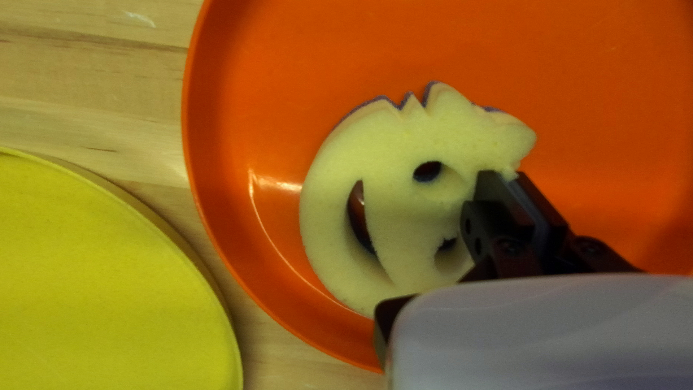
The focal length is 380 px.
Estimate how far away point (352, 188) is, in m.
0.167
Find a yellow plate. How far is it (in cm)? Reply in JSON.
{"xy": [94, 281], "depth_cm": 22.1}
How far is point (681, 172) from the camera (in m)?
0.187
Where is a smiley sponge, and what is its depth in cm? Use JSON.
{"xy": [404, 216], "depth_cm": 16.3}
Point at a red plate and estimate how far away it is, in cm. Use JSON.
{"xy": [591, 79], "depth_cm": 17.4}
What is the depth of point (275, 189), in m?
0.196
